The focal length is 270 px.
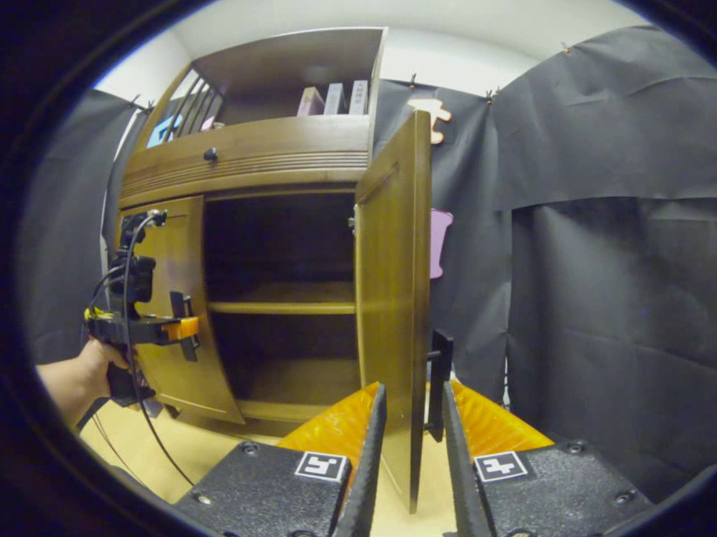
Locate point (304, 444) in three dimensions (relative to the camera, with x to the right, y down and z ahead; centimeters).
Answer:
(-2.5, 7.5, 8.2)

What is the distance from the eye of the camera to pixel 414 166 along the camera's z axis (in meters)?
0.138

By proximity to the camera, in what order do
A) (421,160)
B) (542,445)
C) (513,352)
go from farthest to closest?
(513,352) → (421,160) → (542,445)

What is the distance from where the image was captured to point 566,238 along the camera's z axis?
1.912 feet

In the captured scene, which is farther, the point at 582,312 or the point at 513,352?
the point at 513,352

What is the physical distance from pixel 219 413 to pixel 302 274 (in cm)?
45.9

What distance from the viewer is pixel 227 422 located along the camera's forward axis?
1.668ft

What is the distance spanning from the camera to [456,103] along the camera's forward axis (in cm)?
102.6

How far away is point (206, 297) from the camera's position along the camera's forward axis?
1.383ft

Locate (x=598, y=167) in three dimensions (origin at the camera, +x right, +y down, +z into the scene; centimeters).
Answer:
(58.7, -31.6, 42.9)

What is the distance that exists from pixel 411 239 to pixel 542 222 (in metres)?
0.767

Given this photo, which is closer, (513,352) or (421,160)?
(421,160)

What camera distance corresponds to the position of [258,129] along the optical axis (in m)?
0.390

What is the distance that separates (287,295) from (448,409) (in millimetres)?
469

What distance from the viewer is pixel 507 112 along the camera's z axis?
33.30 inches

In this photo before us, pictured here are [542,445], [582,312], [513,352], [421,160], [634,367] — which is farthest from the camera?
[513,352]

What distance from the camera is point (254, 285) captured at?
0.636 m

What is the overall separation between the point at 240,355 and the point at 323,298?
51.9 centimetres

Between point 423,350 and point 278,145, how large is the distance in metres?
0.419

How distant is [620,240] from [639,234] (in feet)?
0.197

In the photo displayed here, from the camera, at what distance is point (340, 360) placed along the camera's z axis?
2.628 ft

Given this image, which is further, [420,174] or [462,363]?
[462,363]

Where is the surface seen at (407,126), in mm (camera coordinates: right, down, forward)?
(26, -103, 146)
